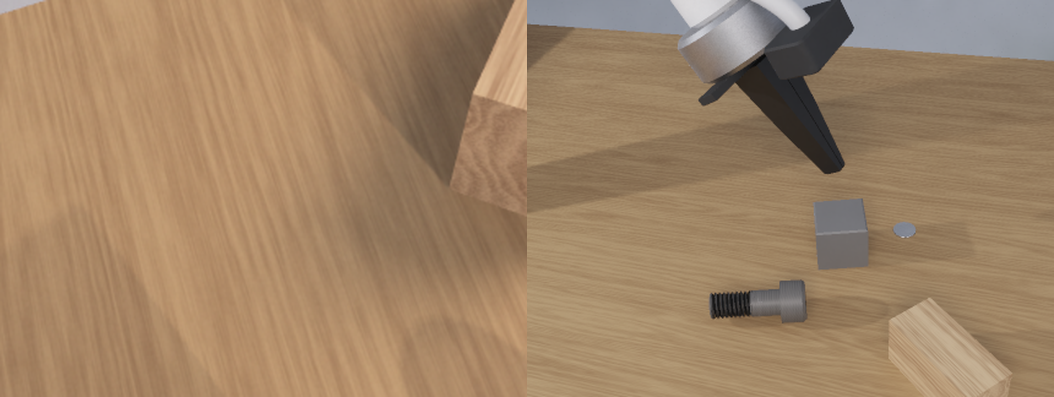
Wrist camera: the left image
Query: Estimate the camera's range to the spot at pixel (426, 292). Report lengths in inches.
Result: 7.6 inches
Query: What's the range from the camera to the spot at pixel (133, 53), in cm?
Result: 23.4 centimeters
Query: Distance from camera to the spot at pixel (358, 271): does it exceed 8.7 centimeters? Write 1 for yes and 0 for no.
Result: 1
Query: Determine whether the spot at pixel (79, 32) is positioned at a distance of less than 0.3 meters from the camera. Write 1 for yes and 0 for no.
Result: 1
